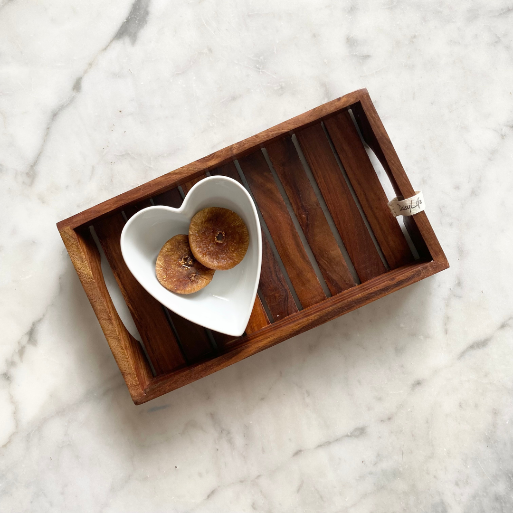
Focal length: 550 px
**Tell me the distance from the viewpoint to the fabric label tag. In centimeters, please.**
The depth is 39.2 centimetres.

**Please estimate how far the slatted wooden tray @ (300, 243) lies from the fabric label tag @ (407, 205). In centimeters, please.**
Around 8.3 centimetres.

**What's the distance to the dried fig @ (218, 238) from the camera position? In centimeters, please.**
Close to 40.4 centimetres.

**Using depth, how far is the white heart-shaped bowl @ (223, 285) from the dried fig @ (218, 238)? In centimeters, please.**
Around 3.6 centimetres, point to point.

